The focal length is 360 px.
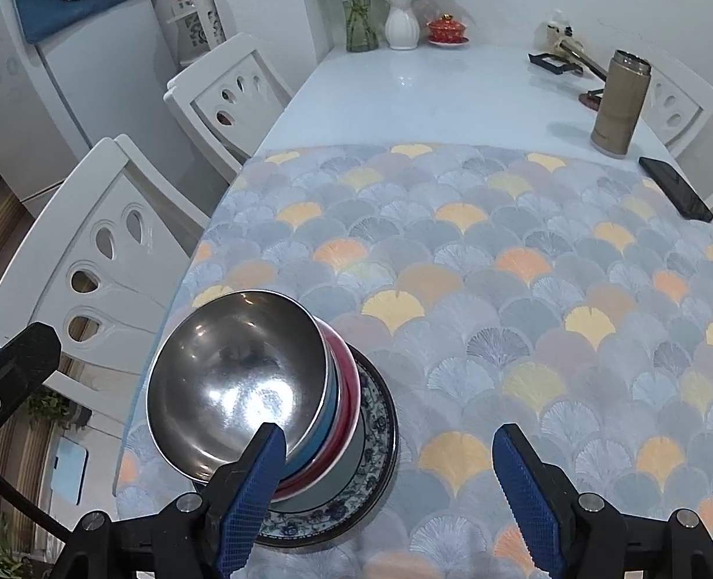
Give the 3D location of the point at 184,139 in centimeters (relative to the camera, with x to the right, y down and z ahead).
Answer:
(-61.6, -55.4, 110.8)

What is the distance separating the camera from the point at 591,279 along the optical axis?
31.8cm

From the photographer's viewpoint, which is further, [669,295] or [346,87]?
[346,87]

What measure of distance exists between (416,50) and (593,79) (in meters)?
0.478

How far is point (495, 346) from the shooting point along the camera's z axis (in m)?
0.295

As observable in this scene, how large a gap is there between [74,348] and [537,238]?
0.573 meters

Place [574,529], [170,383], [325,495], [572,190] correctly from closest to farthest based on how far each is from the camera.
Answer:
[574,529], [170,383], [325,495], [572,190]

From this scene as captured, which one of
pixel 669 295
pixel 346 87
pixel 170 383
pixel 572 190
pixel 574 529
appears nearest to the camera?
pixel 574 529

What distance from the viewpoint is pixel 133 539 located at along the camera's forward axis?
0.059 m

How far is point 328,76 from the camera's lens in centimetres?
74.9

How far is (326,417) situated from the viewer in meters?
0.180

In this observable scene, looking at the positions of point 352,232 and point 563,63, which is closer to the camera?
point 352,232

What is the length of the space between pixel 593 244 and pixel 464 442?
27.1 cm

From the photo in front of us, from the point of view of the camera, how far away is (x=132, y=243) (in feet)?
1.513

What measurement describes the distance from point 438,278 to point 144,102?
3.613 ft

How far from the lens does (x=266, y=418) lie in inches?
7.92

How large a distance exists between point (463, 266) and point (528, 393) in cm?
14.3

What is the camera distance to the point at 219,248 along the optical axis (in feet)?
1.373

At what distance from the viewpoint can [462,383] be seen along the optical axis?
0.280 metres

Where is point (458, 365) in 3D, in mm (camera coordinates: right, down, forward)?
(86, 64, 289)

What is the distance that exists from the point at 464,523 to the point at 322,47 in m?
1.072

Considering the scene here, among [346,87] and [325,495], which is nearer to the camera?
[325,495]

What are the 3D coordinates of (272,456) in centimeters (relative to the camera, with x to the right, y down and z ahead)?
(-2.6, 5.0, 9.9)
